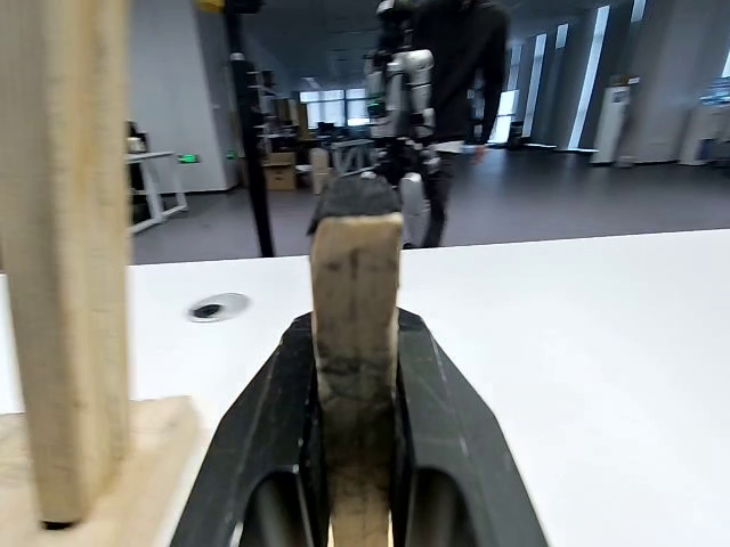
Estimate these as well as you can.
What is the direct line distance between pixel (376,399) and pixel (54,294)? In m, please.
=> approx. 0.102 m
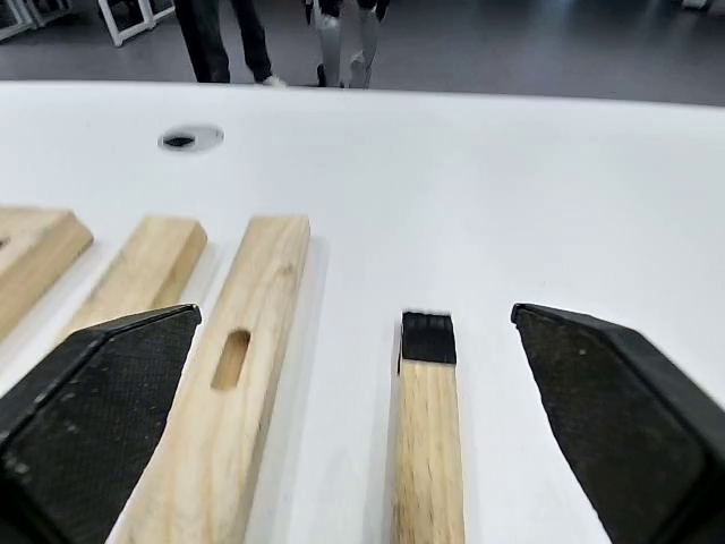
What is the direct line distance between pixel (467,500) and pixel (366,381)? In m, please.
=> approx. 0.065 m
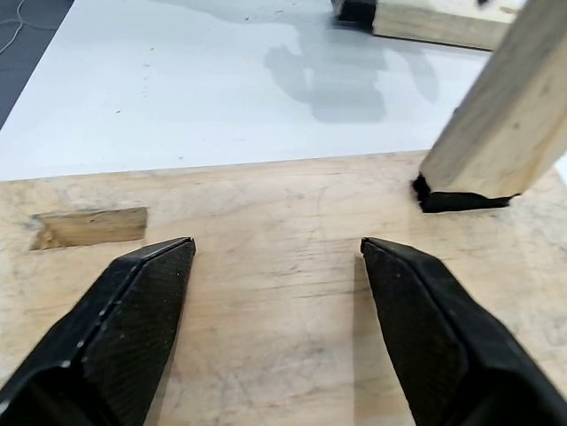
What is the direct line distance between pixel (357,158) and pixel (249,227)? In m, please.
=> approx. 0.061 m
